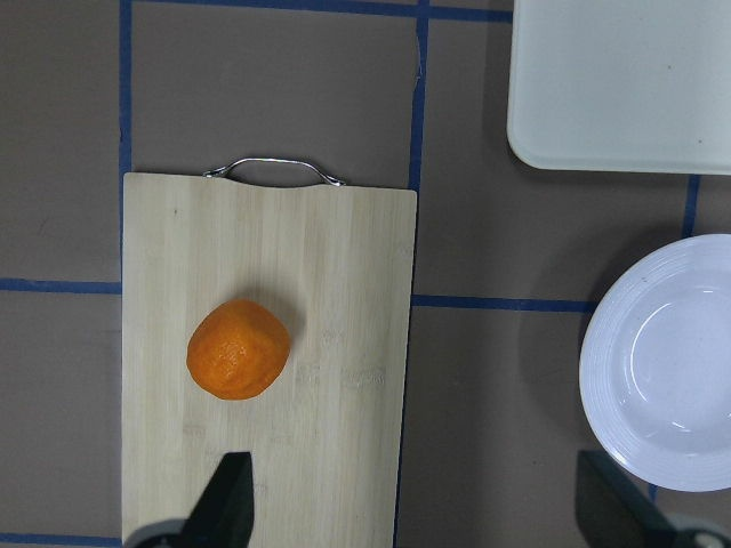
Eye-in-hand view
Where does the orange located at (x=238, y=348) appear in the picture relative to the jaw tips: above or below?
In the picture, the orange located at (x=238, y=348) is above the jaw tips.
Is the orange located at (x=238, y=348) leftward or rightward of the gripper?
Left, no doubt.
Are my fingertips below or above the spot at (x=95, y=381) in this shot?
The fingertips appear below the spot at (x=95, y=381) in the shot.
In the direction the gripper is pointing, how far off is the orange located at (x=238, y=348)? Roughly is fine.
9 in.
